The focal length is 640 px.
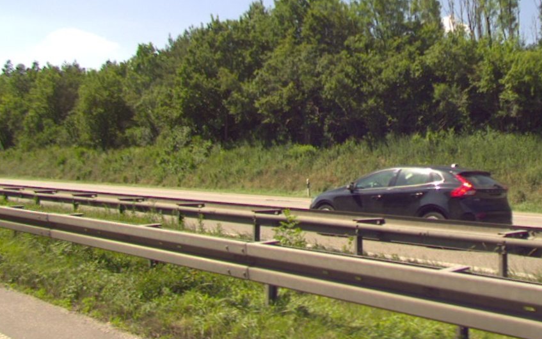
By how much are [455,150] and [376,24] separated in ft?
59.7

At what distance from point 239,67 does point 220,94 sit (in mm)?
6701

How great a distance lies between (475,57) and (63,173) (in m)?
44.6

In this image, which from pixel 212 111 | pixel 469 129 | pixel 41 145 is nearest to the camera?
pixel 469 129

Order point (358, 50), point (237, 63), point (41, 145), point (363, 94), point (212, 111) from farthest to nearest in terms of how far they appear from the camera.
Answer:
point (41, 145) > point (212, 111) > point (237, 63) > point (358, 50) > point (363, 94)

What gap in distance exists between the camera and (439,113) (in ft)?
125

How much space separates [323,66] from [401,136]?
29.4 feet

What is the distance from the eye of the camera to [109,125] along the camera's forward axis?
68.4 m

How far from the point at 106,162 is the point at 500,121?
127ft

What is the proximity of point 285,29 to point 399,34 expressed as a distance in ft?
40.3

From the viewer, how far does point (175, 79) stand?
65062mm

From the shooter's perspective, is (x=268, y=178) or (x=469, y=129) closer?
(x=469, y=129)

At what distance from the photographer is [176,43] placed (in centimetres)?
6864

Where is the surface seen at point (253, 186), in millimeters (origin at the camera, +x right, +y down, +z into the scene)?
(-1030, 1050, 42431)

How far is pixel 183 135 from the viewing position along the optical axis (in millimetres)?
55380

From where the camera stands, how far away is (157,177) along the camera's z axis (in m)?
51.9

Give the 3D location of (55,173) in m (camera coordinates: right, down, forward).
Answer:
(-20.93, 0.29, 67.60)

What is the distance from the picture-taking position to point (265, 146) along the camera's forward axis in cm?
4792

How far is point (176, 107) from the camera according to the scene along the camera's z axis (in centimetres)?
5703

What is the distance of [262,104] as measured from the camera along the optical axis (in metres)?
44.5

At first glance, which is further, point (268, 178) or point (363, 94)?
point (268, 178)

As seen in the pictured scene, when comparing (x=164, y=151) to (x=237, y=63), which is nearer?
(x=237, y=63)

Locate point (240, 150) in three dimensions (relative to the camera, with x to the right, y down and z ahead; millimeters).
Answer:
(-2292, -1433, 50769)
